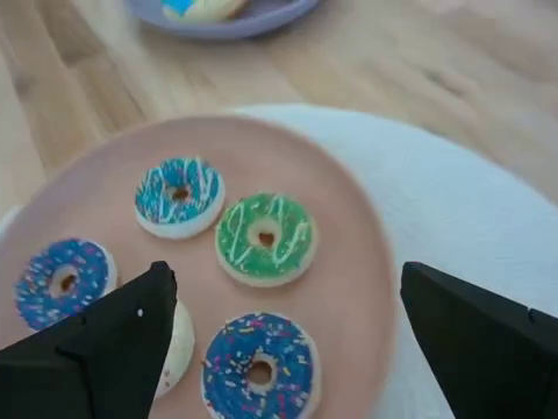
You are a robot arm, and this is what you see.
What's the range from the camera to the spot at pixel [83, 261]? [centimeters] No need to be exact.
Estimated at 18cm.
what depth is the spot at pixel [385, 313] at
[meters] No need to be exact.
Estimated at 0.16m.
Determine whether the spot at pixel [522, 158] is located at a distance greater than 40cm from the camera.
No.
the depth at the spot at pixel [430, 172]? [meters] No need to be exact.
Roughly 0.22m from the viewpoint.
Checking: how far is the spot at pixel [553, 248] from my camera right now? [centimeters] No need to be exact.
That's 19cm.
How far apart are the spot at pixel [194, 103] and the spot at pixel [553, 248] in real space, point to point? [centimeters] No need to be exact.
Estimated: 23cm.
